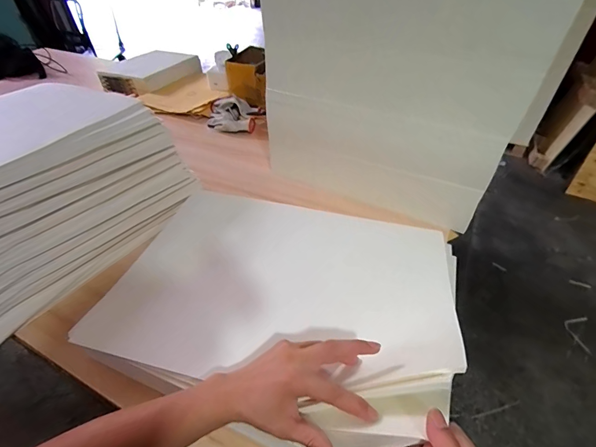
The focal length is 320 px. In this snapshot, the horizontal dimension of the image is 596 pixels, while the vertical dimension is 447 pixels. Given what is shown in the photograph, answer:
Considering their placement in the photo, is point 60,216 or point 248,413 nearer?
point 248,413

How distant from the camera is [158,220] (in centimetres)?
72.8

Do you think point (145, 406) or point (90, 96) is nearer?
point (145, 406)

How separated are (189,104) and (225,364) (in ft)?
3.932

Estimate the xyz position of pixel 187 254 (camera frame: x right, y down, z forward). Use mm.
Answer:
(-194, 55, 563)

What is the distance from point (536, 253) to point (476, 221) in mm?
373

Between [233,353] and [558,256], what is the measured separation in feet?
6.459

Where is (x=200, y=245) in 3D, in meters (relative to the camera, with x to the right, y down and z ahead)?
(-0.177, 0.039, 0.579)

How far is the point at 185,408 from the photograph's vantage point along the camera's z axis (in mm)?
351

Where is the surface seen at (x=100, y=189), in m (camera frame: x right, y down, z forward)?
(-0.387, -0.066, 0.626)

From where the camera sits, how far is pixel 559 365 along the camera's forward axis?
4.258ft

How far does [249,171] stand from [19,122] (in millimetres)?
590

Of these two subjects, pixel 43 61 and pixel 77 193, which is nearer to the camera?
pixel 77 193

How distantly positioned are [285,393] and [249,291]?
0.210 m

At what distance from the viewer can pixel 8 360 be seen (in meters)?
1.334

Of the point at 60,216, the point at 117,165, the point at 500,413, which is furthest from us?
the point at 500,413

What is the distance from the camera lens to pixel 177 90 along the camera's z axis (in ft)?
4.701

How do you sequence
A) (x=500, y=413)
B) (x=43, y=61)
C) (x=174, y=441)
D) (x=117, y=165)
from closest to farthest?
(x=174, y=441) < (x=117, y=165) < (x=500, y=413) < (x=43, y=61)

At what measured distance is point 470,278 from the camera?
5.486 ft

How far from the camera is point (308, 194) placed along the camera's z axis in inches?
35.56

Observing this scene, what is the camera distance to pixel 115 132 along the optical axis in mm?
639

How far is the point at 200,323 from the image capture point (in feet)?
1.574

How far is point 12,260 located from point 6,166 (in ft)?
0.512
